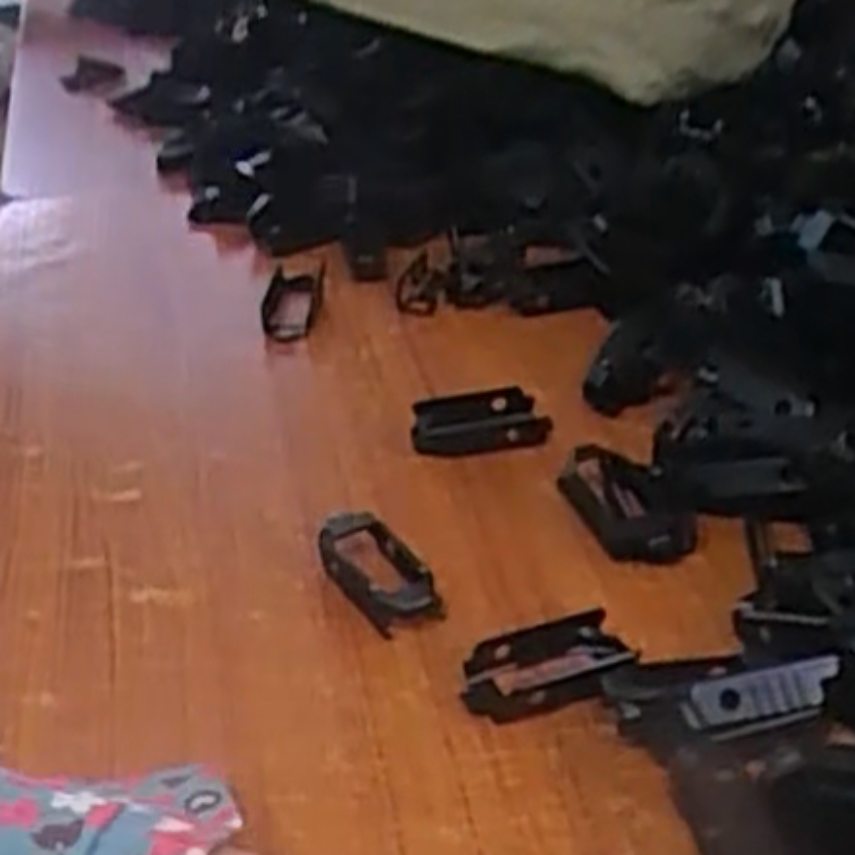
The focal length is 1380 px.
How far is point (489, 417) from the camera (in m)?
0.491
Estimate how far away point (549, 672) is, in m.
0.383
